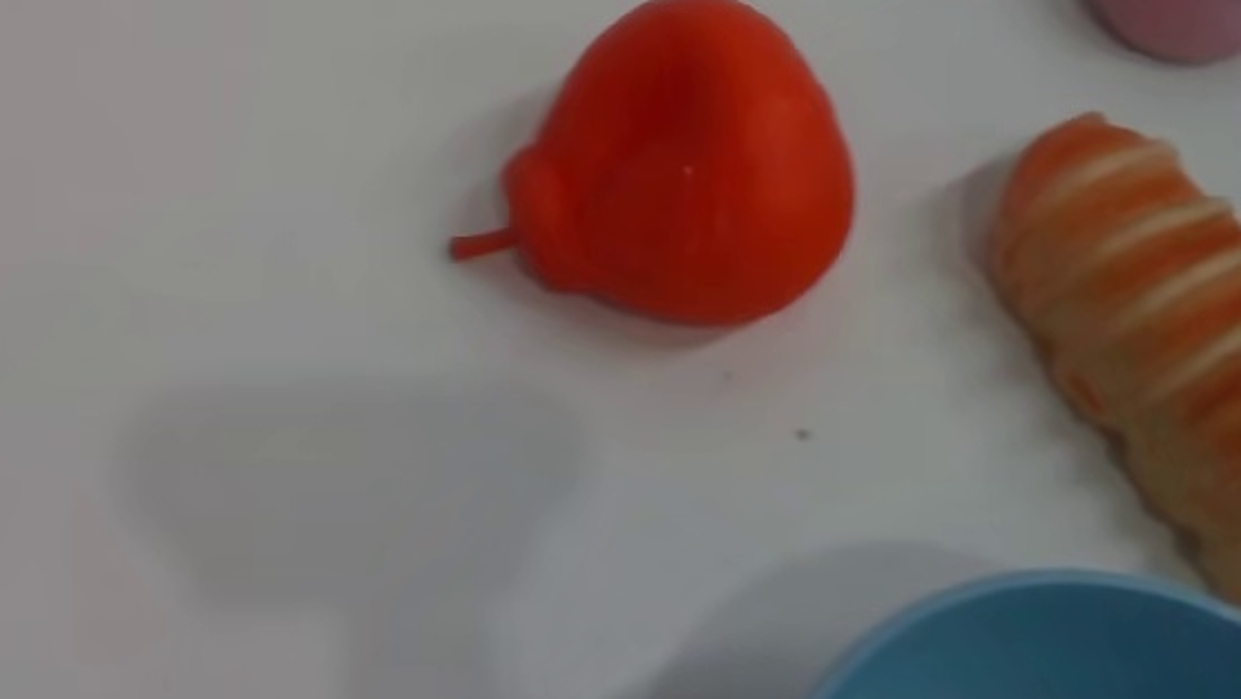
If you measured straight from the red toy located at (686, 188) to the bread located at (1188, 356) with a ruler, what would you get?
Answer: 128 millimetres
